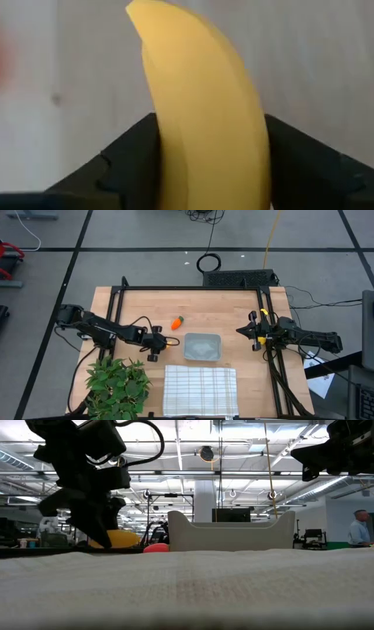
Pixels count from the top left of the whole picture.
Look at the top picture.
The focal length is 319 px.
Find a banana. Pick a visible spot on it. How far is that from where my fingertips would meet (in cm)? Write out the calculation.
Where the fingertips would meet: at (213, 131), depth ≈ 11.0 cm
Banana: at (201, 122), depth ≈ 7.9 cm
Ahead = object depth − fingertip depth = 7.9 − 11.0 = -3.1 cm
Right of the fingertips ≈ -0.6 cm
Down from the fingertips ≈ -0.8 cm
Total distance = √(ahead² + right² + down²) = √((-3.1)² + (-0.6)² + (-0.8)²) = 3.3 cm
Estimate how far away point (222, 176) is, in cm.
7.7
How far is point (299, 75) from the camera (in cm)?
13.8
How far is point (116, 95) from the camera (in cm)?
15.0
